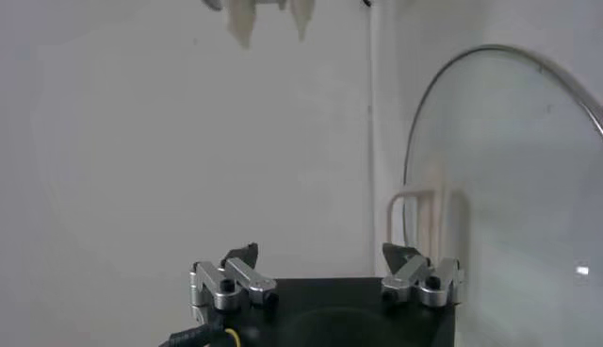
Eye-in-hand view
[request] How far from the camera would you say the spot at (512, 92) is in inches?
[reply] 7.5 inches.
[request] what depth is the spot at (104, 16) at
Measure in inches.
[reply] 21.5 inches.
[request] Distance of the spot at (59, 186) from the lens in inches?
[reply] 23.4 inches.
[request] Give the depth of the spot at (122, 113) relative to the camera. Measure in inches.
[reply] 22.6 inches.
